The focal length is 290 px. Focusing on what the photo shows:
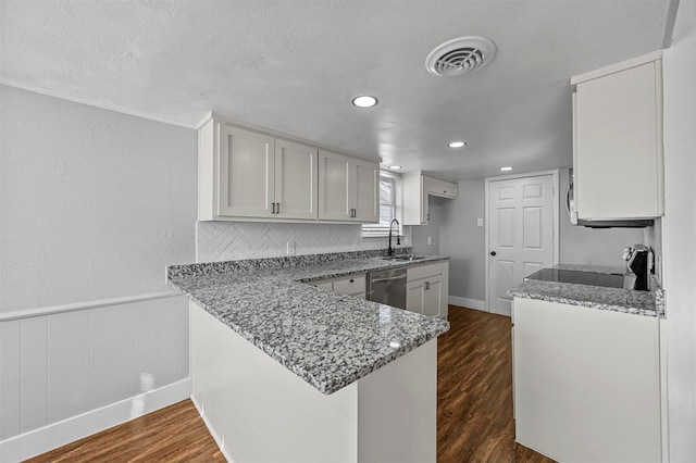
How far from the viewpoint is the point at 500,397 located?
7.14 feet

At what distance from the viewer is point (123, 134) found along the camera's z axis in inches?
77.8

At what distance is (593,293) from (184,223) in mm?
2725

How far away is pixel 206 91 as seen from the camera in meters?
1.73

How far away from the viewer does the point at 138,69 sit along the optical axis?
1.48m

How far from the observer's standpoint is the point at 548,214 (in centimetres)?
399

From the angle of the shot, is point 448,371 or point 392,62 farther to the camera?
point 448,371

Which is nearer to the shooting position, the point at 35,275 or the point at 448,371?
the point at 35,275

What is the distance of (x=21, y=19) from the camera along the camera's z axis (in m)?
1.13

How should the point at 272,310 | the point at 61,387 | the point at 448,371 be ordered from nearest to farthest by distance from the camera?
the point at 272,310 < the point at 61,387 < the point at 448,371

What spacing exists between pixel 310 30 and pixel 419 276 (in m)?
2.78

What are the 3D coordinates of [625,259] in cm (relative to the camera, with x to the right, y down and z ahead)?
(199, 20, 206)

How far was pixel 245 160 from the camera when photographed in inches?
87.2

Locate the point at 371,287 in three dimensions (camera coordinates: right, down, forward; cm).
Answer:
(22, 53, 274)

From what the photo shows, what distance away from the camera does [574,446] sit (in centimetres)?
148

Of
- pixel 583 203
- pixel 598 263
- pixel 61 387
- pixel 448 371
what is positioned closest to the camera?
pixel 583 203

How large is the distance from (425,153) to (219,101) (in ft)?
6.82

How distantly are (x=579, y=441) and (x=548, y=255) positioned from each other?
3.07 m

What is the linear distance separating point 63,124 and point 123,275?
100cm

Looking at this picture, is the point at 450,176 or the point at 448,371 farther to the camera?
the point at 450,176

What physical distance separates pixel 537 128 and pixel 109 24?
2.74 metres

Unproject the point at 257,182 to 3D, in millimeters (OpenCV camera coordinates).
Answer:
(-720, -392, 2283)

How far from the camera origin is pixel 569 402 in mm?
1490
